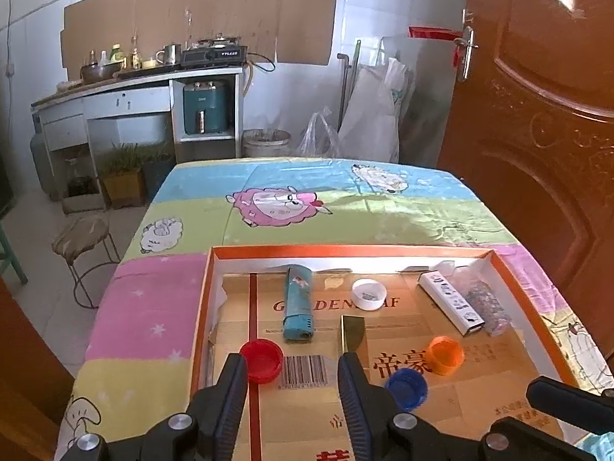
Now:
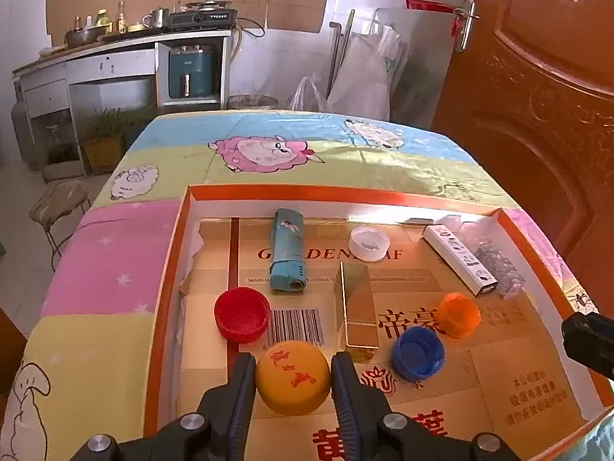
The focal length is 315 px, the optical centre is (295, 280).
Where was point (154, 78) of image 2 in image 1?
[169, 114]
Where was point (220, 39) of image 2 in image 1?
[232, 76]
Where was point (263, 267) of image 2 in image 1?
[277, 318]
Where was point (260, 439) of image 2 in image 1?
[275, 459]
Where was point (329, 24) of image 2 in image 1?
[337, 55]
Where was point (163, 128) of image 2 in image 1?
[184, 178]
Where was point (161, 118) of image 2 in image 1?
[181, 166]
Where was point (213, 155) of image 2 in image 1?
[231, 209]
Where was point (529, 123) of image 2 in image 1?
[530, 151]
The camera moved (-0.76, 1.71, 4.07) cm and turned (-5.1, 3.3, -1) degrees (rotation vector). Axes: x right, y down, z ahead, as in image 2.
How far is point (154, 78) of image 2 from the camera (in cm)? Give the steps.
Same point in image 1: (169, 114)
Lens distortion: too large to triangulate
Depth ≈ 118.0 cm
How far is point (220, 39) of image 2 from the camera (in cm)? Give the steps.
Same point in image 1: (232, 76)
Lens distortion: too large to triangulate
Depth ≈ 110.2 cm
